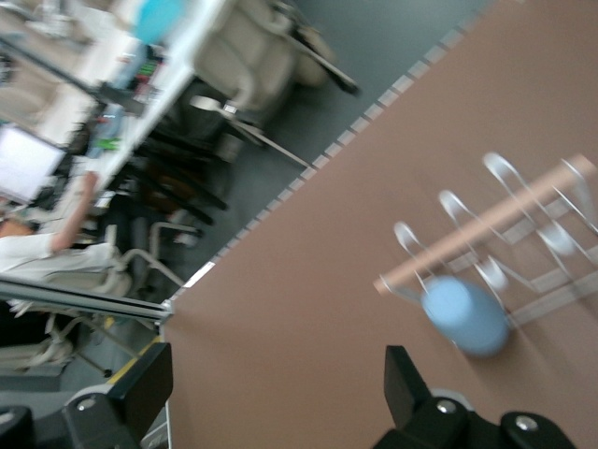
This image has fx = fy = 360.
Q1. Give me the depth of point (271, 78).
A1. 159.5 cm

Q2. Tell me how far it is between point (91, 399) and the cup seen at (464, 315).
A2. 36.7 cm

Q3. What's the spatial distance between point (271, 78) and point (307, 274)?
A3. 114.8 cm

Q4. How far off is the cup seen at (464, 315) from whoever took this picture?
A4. 38.3 cm

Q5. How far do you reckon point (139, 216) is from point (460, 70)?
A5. 202.2 cm

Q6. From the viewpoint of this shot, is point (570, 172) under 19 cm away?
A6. No

